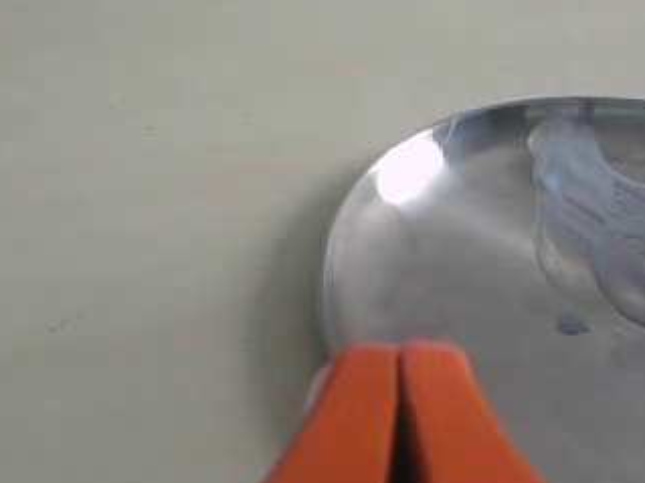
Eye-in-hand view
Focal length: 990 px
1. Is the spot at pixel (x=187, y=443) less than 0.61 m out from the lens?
yes
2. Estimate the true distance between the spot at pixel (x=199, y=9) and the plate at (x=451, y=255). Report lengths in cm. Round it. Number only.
25
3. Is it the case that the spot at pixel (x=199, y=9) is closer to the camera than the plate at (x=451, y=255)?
no
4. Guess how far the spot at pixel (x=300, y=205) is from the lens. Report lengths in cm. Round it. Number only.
42
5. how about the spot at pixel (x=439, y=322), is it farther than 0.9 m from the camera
no
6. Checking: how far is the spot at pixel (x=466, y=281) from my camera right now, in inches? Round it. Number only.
15
